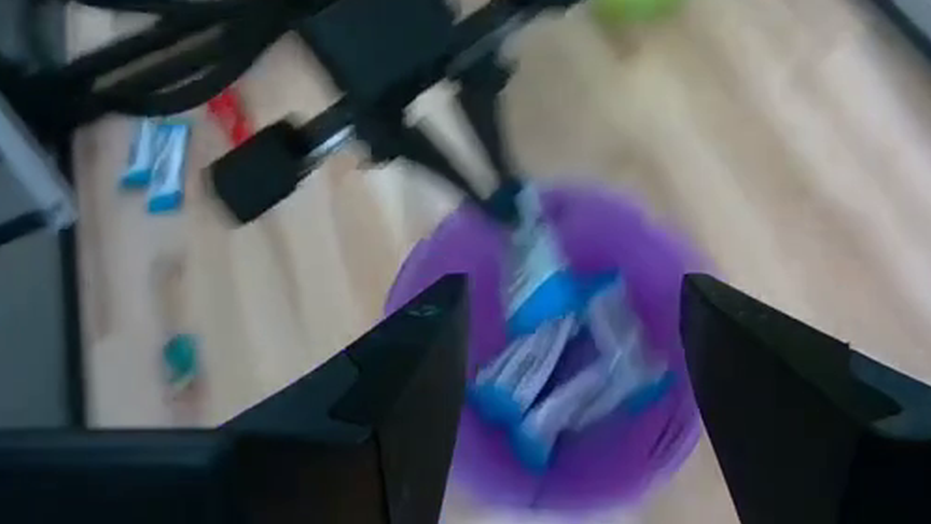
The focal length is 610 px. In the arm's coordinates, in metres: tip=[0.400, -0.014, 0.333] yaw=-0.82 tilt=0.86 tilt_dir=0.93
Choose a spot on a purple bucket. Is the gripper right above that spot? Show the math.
Purple bucket: at (616, 457)
Going straight down, the gripper lands at: (646, 452)
Gap right in the image: about -0.020 m
Gap up in the image: about 0.001 m
Image right, in the arm's axes = (cos(yaw), sin(yaw)) = (cos(-0.82), sin(-0.82)) = (0.682, -0.731)
Image up, in the arm's axes = (-sin(yaw), cos(yaw)) = (0.731, 0.682)
Move = gap right * image right + gap up * image up = -0.020 * (0.682, -0.731) + 0.001 * (0.731, 0.682) = (-0.013, 0.015) m
Target = tip + move = (0.400, -0.014) + (-0.013, 0.015) = (0.387, 0.001) m
Length of the move = sqrt((-0.013)^2 + 0.015^2) = 0.01985 m
Lined up (within 0.02 m)? 0.01985 < 0.02, so yes
